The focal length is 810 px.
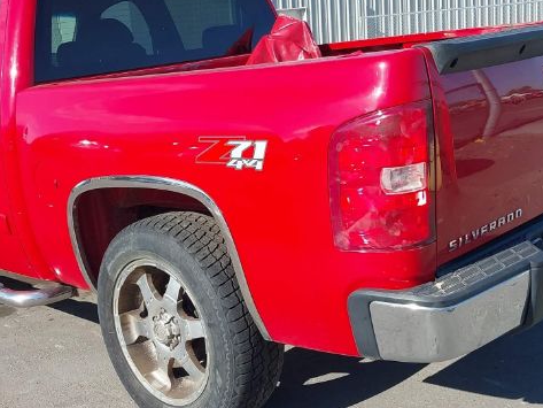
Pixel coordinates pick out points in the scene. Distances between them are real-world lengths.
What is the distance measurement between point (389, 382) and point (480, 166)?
1.36 metres

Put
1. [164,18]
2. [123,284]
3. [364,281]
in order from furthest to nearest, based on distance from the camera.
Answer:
[164,18], [123,284], [364,281]

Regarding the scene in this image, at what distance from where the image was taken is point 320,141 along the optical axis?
2518 mm

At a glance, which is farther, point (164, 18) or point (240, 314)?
point (164, 18)

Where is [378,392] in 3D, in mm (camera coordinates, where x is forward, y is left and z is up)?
(3597, -469, -830)

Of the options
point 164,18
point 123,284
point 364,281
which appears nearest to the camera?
point 364,281

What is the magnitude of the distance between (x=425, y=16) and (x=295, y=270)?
58.6ft

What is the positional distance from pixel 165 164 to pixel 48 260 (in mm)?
1164

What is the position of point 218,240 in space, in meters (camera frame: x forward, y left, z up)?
(3.03, 0.20, -0.14)

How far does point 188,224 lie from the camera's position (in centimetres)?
308

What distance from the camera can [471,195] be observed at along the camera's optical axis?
269 cm

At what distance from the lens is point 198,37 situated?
14.8 feet

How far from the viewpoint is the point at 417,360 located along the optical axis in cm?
255

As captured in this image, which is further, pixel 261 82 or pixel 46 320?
pixel 46 320

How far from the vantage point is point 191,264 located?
2977 millimetres

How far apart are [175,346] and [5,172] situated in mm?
1175

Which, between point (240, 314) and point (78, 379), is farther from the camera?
point (78, 379)

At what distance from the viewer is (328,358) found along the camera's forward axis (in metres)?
4.00

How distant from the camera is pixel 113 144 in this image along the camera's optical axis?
315cm

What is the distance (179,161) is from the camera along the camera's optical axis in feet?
9.55

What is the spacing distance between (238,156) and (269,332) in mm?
660

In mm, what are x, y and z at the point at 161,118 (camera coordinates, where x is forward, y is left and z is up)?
(2946, 405, 312)

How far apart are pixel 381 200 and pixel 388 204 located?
0.02 metres
